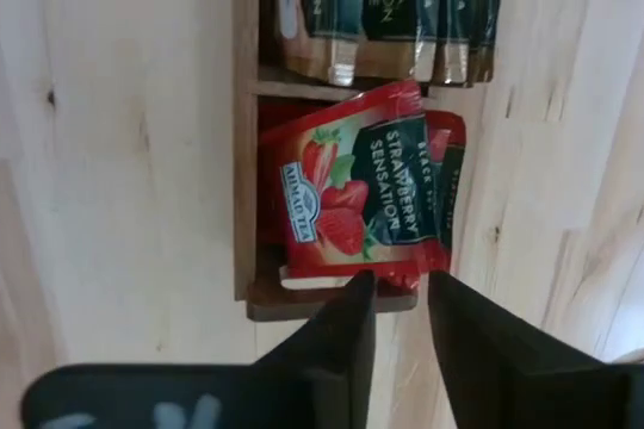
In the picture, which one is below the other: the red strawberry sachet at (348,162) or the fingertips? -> the fingertips
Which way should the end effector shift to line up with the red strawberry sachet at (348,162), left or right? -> left
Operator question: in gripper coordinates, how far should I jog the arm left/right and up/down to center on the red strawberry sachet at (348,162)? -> 0.016 meters left, 0.027 meters up
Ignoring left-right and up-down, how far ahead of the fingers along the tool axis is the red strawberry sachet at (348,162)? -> 0.033 meters
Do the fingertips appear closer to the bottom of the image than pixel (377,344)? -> no
